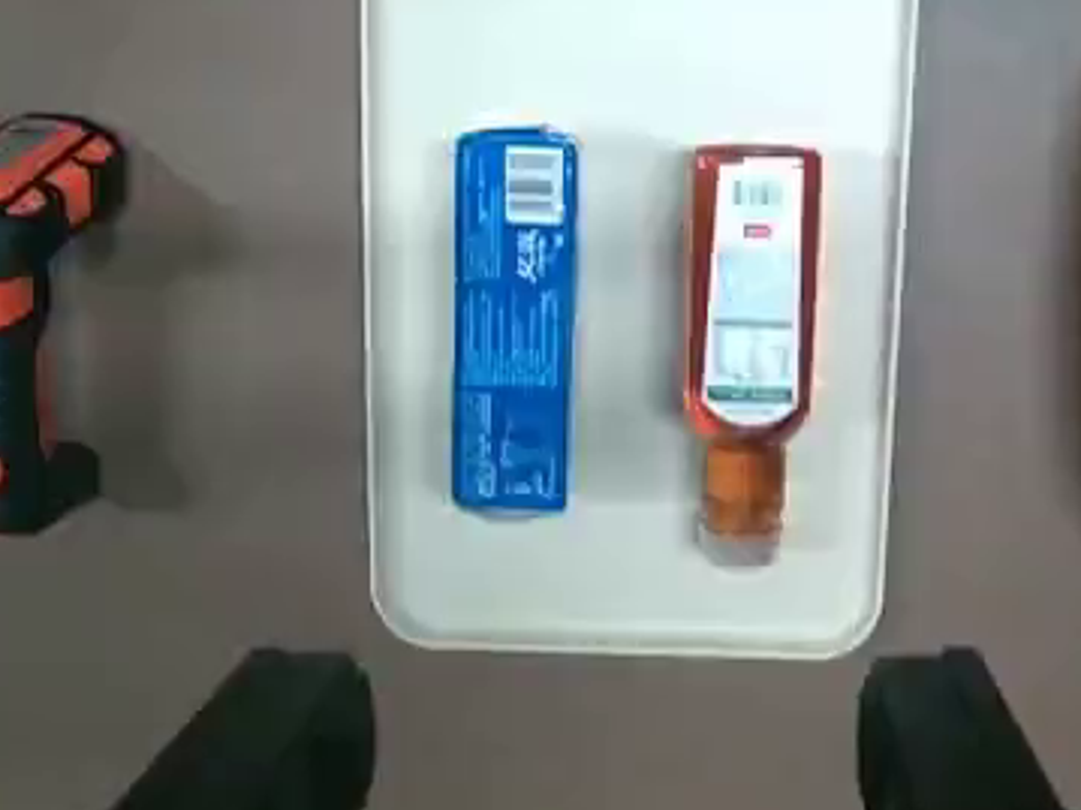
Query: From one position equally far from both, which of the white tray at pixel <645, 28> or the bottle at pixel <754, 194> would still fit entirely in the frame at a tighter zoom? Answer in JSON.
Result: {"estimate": "the bottle"}
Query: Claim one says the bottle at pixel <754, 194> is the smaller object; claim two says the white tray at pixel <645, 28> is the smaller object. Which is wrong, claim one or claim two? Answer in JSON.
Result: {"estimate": "claim two"}
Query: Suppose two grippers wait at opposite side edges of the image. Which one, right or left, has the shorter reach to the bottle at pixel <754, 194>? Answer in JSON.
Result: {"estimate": "right"}
